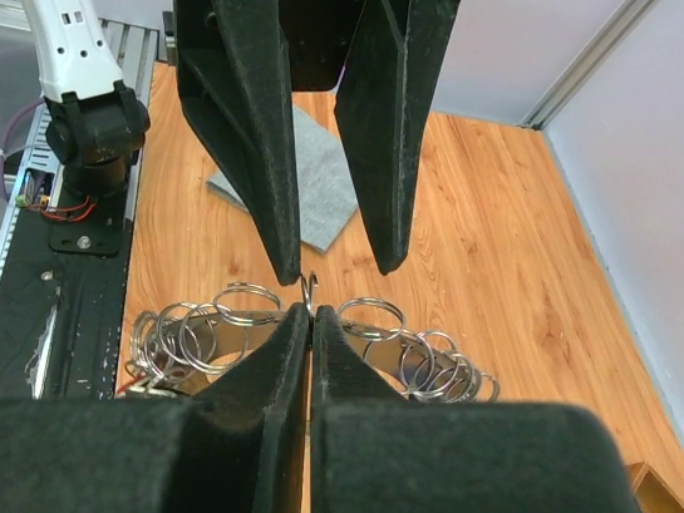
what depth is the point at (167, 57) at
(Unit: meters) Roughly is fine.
0.71
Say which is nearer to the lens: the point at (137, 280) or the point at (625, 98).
point at (137, 280)
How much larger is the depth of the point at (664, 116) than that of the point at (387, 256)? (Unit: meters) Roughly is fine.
0.59
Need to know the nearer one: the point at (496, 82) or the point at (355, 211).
point at (355, 211)
